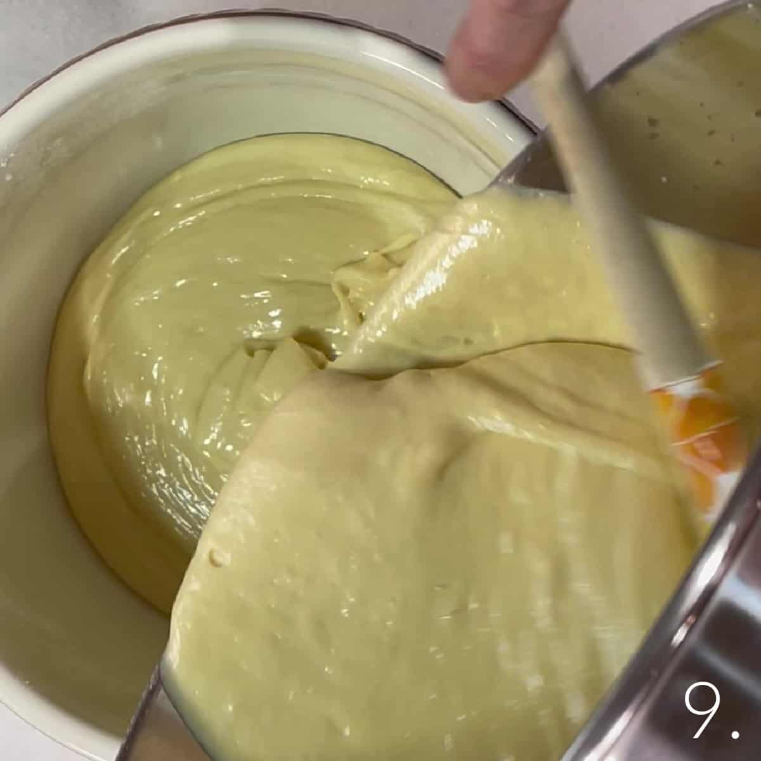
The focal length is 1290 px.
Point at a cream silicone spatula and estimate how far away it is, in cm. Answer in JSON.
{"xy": [643, 292], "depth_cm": 40.1}
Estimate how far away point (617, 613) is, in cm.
46.1
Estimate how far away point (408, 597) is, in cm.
47.6
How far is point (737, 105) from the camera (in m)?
0.459
